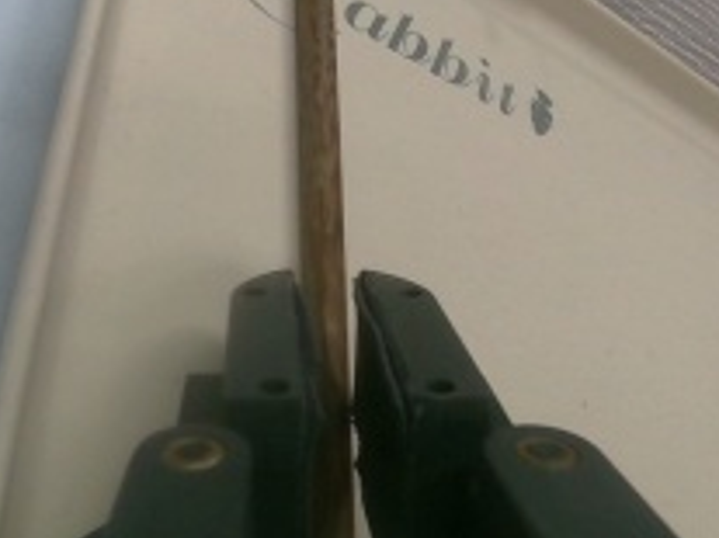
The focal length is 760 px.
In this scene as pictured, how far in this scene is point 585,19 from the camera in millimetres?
247

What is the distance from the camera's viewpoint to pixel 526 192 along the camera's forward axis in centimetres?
19.2

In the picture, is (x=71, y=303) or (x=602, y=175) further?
(x=602, y=175)

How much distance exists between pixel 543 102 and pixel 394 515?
16.5 centimetres

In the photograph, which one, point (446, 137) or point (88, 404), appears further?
point (446, 137)

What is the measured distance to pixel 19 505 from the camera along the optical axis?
85 mm

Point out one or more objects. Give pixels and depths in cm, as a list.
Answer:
- tray (644, 303): 20.5 cm

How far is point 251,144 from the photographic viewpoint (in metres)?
0.137

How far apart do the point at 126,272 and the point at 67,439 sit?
0.088ft

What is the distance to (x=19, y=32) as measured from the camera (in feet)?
0.379

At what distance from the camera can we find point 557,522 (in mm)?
63

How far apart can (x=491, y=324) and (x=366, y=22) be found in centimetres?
7.7

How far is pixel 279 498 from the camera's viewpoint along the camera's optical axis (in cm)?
7.2

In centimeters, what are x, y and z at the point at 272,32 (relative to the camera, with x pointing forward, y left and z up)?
(15.6, 1.8, 4.9)

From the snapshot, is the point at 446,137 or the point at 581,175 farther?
the point at 581,175

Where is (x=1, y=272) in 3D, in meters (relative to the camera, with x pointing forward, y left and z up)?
(0.097, 0.049, 0.000)

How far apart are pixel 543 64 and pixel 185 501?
0.200 meters

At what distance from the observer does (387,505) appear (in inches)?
3.19
